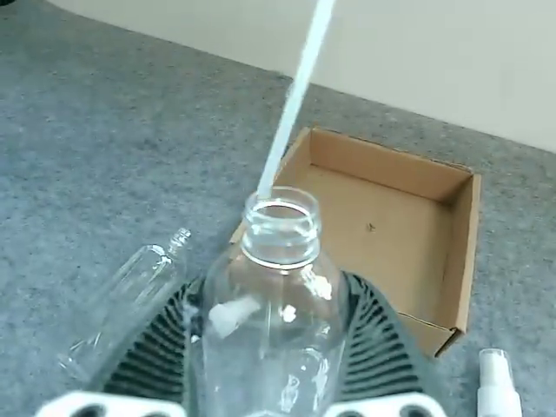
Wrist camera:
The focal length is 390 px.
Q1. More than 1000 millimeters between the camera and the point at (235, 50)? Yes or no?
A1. no

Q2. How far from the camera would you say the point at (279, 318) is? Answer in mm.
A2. 104 millimeters

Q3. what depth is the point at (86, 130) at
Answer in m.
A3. 0.398 meters

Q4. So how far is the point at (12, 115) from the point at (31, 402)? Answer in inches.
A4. 12.4 inches

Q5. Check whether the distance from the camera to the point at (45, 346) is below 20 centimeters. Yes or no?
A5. no

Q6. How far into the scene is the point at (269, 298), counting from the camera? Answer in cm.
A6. 10.3 centimeters

